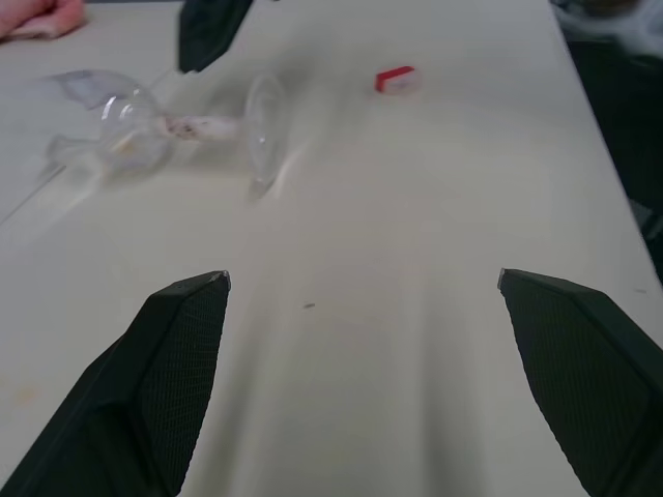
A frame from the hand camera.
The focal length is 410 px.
In this picture, how far from the camera is the spot at pixel (349, 421)? Answer in m. Roughly is fine. Return JSON. Answer: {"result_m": 0.16}
Given the spot at pixel (239, 445) and the spot at pixel (168, 133), return the one closer to the camera. Return JSON. Answer: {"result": "spot at pixel (239, 445)"}
Estimate the distance that separates the spot at pixel (349, 421) and the spot at pixel (239, 455). Answer in m. Roughly is fine. Return JSON. Answer: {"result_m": 0.04}
